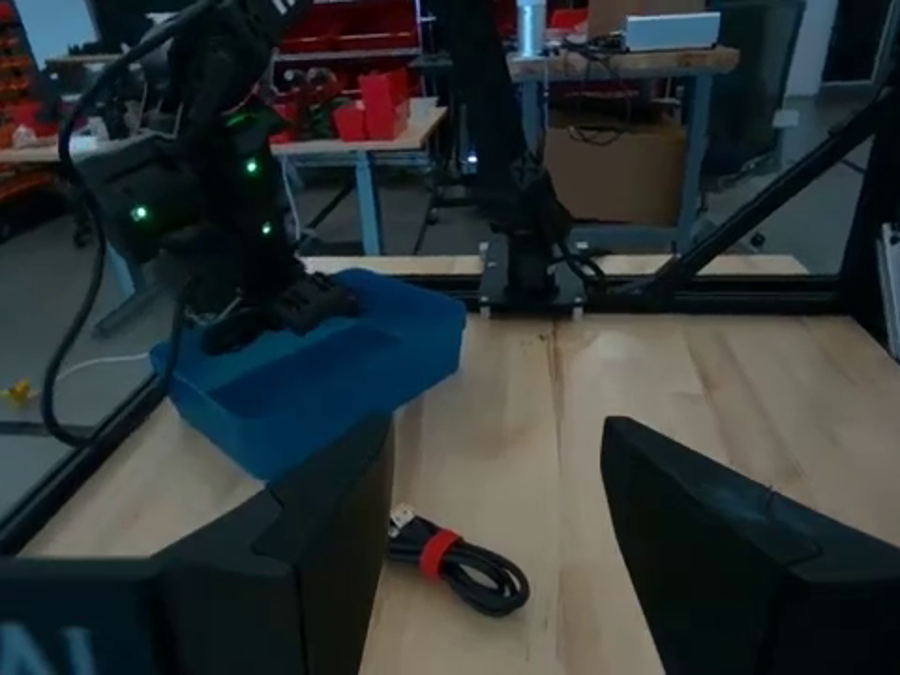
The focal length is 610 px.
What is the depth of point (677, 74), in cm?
215.4
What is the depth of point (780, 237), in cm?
295.8
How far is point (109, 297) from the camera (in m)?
3.228
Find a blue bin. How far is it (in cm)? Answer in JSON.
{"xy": [276, 419], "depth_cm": 46.7}
